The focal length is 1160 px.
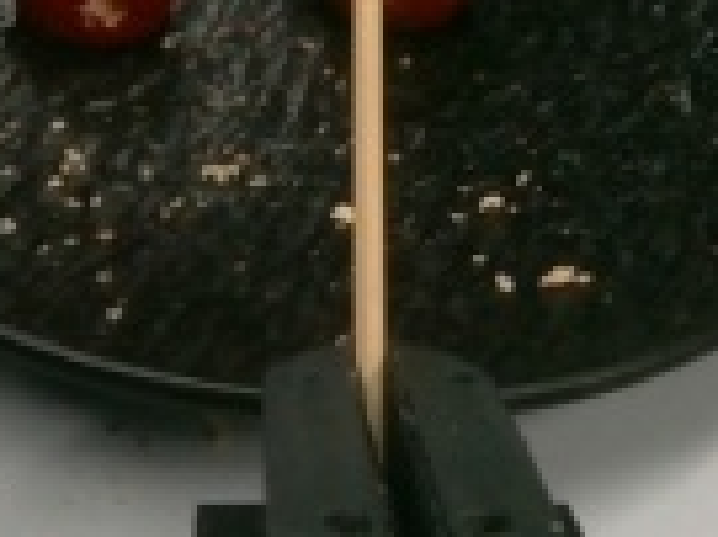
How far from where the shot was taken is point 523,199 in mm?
191

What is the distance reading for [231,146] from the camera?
192mm

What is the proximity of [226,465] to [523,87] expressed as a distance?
0.309ft

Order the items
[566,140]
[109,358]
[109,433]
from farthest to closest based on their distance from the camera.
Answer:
[566,140], [109,433], [109,358]

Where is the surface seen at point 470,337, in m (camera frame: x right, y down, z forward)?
(0.015, 0.010, 0.160)

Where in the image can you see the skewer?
(359,61)

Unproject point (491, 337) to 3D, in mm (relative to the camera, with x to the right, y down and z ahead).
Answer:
(18, 10, 160)

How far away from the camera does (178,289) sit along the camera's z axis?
0.159 metres

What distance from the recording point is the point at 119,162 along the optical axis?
0.603ft

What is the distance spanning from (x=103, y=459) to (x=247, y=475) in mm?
20

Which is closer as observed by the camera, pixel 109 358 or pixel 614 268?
pixel 109 358

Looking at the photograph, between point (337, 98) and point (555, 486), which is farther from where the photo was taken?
point (337, 98)

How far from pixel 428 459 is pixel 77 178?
0.356 feet

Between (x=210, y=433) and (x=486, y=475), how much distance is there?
0.087 m

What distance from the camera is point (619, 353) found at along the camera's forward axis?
0.158 meters

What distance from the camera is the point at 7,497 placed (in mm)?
151

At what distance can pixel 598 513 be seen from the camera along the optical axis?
165 millimetres

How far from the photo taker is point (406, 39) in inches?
8.69

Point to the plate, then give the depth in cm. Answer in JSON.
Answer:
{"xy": [614, 140], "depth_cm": 20.4}
